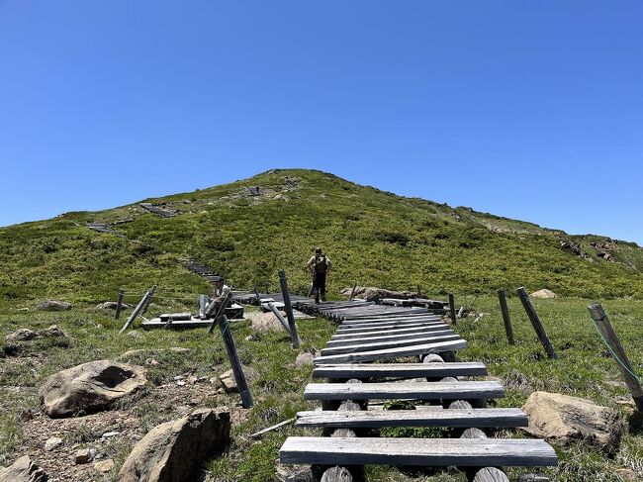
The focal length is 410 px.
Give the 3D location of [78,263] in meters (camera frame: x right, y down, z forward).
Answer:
(-22.76, 2.13, 38.38)

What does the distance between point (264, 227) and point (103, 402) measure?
48647mm

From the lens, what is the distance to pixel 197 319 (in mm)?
19266

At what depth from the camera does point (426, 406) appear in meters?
6.76

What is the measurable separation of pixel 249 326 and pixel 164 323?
13.3 ft

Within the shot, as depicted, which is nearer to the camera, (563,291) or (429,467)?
(429,467)

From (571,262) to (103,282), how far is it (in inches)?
1929

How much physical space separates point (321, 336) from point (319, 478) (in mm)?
9166

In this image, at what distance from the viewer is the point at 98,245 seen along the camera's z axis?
44094 millimetres

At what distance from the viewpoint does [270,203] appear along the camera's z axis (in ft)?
238

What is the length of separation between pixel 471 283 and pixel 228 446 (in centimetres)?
3432

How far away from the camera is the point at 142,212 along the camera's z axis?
66.6m

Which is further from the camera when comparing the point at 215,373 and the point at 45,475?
the point at 215,373

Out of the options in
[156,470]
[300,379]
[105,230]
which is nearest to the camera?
[156,470]

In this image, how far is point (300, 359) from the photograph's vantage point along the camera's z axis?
10.4 metres

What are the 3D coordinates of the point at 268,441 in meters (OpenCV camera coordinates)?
(-0.80, 3.02, 6.16)

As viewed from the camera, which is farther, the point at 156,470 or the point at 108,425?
the point at 108,425

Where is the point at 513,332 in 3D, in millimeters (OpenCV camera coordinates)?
(6862, 3246, 14602)

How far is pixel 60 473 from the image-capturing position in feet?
19.7

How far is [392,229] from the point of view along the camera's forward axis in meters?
59.1

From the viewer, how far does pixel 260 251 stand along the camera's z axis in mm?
45469

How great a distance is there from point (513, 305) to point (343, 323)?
15275 mm

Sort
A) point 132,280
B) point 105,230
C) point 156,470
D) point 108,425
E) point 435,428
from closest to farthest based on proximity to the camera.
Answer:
point 156,470, point 435,428, point 108,425, point 132,280, point 105,230
